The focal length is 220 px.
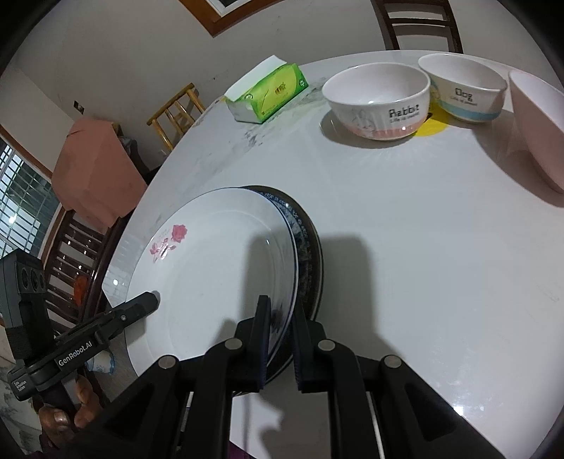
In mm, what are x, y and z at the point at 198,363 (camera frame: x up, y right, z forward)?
(-45, -30, 69)

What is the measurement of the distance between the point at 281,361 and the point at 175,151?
61.8 centimetres

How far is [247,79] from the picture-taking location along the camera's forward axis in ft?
0.986

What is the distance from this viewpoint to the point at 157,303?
17.5 cm

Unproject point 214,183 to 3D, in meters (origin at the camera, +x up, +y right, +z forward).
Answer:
(0.092, -0.099, 0.314)

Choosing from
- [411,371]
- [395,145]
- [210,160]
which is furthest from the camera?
[210,160]

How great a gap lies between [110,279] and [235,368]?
0.514 meters

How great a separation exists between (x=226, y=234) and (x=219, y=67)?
129.2 cm

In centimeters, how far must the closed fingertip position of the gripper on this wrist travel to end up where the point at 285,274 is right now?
1.8

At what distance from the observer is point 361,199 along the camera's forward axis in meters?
0.177

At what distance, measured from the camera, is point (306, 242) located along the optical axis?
0.488 feet

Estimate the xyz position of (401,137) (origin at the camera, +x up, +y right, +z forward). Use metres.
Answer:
(0.102, 0.118, 0.166)

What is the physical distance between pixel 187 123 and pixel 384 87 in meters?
1.404

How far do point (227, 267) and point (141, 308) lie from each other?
9.0 centimetres

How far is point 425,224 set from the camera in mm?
138

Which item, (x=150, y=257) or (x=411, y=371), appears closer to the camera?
(x=411, y=371)

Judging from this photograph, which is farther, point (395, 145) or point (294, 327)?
point (395, 145)

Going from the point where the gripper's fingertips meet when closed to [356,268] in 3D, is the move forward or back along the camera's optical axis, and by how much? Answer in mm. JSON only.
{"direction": "forward", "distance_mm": 23}

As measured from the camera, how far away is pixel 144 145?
1802 millimetres

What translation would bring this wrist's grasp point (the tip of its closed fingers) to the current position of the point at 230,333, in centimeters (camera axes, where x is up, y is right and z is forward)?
(-2.9, -3.7, 1.8)

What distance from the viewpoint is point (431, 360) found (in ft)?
0.318

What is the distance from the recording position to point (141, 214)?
44.4 cm

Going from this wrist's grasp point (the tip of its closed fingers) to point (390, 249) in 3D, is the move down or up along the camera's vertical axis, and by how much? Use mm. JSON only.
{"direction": "up", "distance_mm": 33}

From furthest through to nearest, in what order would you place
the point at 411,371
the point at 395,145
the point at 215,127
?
the point at 215,127
the point at 395,145
the point at 411,371

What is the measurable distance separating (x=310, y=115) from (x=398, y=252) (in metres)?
0.244

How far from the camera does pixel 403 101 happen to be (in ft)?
0.407

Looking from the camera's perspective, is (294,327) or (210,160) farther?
(210,160)
